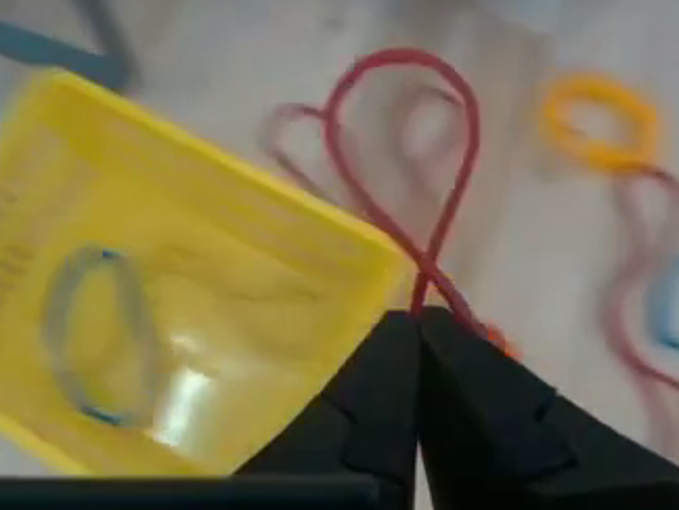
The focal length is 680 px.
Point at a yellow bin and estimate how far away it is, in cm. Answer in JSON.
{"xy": [273, 278], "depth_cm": 27.9}
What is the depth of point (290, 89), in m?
0.313
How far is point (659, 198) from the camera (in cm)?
29.6
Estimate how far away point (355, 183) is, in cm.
29.7
